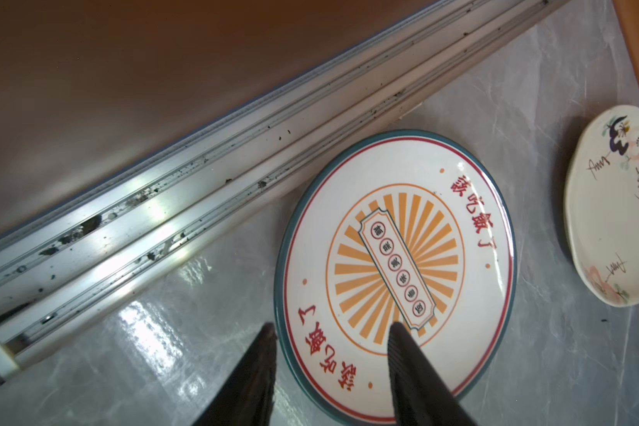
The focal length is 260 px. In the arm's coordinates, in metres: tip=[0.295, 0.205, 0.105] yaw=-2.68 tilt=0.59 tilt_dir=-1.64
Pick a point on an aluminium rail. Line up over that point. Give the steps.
Aluminium rail: pixel (132, 203)
Going straight down, the gripper lands at: (293, 279)
Gap right in the image ≈ -0.097 m
Gap up in the image ≈ 0.046 m
Image right, in the arm's axes = (cos(yaw), sin(yaw)) = (cos(-2.68), sin(-2.68)) = (-0.895, -0.445)
Image up, in the arm's axes = (-sin(yaw), cos(yaw)) = (0.445, -0.895)
Move = gap right × image right + gap up × image up = -0.097 × (-0.895, -0.445) + 0.046 × (0.445, -0.895) = (0.107, 0.002) m
Target = tip + move = (0.295, 0.205) + (0.107, 0.002) = (0.402, 0.207) m
Length of the move = √(0.107² + 0.002²) = 0.107 m
Lined up before the move (within 0.02 m)? 0.107 ≥ 0.02, so no
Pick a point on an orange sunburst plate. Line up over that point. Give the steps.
Orange sunburst plate: pixel (397, 267)
Going straight down, the gripper lands at: (293, 279)
Gap right in the image ≈ 0.084 m
Gap up in the image ≈ -0.003 m
Image right, in the arm's axes = (cos(yaw), sin(yaw)) = (cos(-2.68), sin(-2.68)) = (-0.895, -0.445)
Image up, in the arm's axes = (-sin(yaw), cos(yaw)) = (0.445, -0.895)
Move = gap right × image right + gap up × image up = 0.084 × (-0.895, -0.445) + (-0.003) × (0.445, -0.895) = (-0.077, -0.035) m
Target = tip + move = (0.295, 0.205) + (-0.077, -0.035) = (0.218, 0.170) m
Length of the move = √((-0.077)² + (-0.035)²) = 0.085 m
Lined up before the move (within 0.02 m)? 0.085 ≥ 0.02, so no
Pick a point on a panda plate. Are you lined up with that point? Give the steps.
Panda plate: pixel (622, 207)
Going straight down, the gripper lands at: (293, 279)
Gap right in the image ≈ 0.380 m
Gap up in the image ≈ 0.038 m
Image right, in the arm's axes = (cos(yaw), sin(yaw)) = (cos(-2.68), sin(-2.68)) = (-0.895, -0.445)
Image up, in the arm's axes = (-sin(yaw), cos(yaw)) = (0.445, -0.895)
Move = gap right × image right + gap up × image up = 0.380 × (-0.895, -0.445) + 0.038 × (0.445, -0.895) = (-0.323, -0.203) m
Target = tip + move = (0.295, 0.205) + (-0.323, -0.203) = (-0.028, 0.002) m
Length of the move = √((-0.323)² + (-0.203)²) = 0.381 m
Lined up (within 0.02 m)? 0.381 ≥ 0.02, so no
